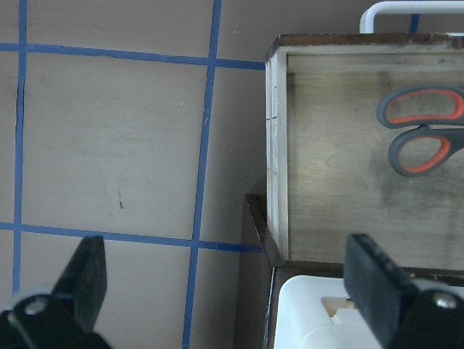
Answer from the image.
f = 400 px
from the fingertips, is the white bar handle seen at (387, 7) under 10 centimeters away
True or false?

False

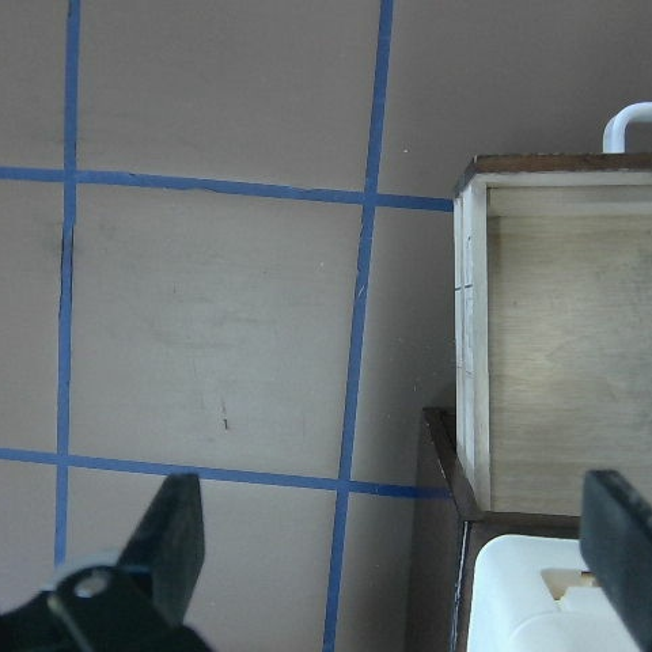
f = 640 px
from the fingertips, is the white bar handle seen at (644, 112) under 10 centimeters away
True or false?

False

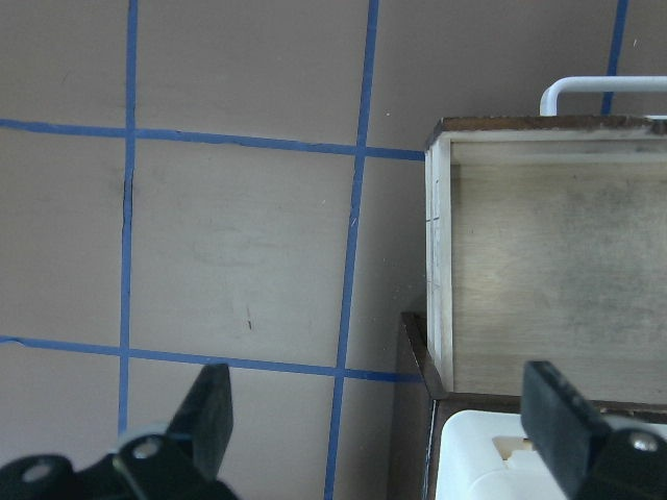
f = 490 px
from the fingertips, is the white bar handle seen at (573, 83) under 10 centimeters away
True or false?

False

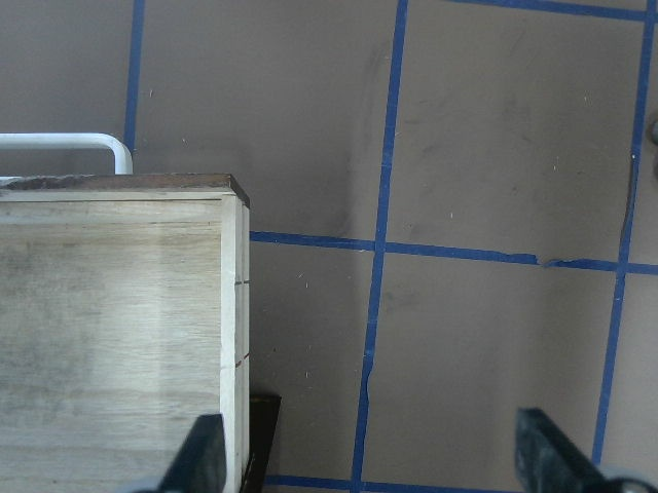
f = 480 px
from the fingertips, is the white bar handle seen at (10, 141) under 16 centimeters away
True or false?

False

